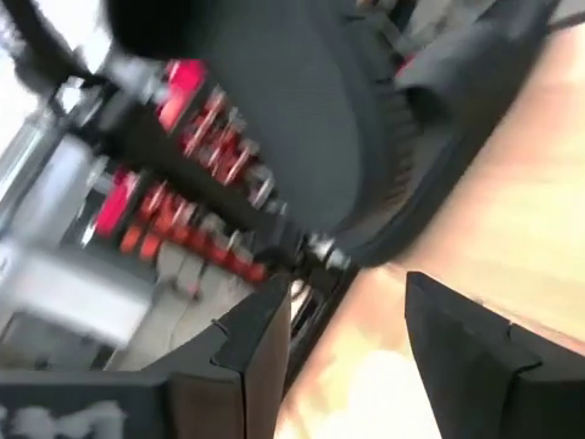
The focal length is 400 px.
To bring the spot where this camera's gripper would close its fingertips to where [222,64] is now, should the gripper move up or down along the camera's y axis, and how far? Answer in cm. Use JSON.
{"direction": "up", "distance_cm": 9.7}

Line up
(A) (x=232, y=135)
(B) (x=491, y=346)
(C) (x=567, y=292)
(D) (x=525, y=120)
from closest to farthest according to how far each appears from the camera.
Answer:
(B) (x=491, y=346)
(C) (x=567, y=292)
(D) (x=525, y=120)
(A) (x=232, y=135)

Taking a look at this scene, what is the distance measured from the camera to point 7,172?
402.1cm

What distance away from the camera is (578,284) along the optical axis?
166 millimetres

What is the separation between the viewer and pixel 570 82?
237 mm

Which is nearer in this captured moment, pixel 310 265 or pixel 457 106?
pixel 457 106

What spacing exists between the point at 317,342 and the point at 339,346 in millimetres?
61

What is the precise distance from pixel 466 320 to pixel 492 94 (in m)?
0.239

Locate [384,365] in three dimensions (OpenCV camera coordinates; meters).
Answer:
(0.108, 0.171, 0.456)

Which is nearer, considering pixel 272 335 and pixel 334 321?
pixel 272 335

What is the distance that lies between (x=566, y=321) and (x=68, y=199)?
4.751 metres

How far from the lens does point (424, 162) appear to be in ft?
0.918

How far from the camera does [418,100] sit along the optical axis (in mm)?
311

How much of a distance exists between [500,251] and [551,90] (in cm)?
11.9

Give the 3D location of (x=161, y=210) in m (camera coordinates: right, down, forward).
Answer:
(-0.751, -0.052, 2.299)

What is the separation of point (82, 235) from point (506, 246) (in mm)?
4752

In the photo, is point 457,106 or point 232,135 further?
point 232,135

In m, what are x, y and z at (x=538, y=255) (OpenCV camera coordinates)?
(0.123, 0.018, 0.191)

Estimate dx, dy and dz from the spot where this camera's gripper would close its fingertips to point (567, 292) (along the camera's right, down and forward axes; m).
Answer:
(0.106, 0.013, 0.060)

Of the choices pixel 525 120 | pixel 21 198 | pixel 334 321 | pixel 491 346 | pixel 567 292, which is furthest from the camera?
pixel 21 198

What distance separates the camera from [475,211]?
0.815 feet

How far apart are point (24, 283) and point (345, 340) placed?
4645 millimetres

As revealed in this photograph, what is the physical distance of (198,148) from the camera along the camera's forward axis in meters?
2.084

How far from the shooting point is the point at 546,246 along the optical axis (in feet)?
0.624

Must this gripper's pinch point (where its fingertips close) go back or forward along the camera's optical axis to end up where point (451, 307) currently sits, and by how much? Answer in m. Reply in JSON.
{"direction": "back", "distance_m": 0.029}

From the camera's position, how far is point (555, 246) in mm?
186

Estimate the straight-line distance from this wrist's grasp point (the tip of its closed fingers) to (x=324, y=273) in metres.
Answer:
0.508
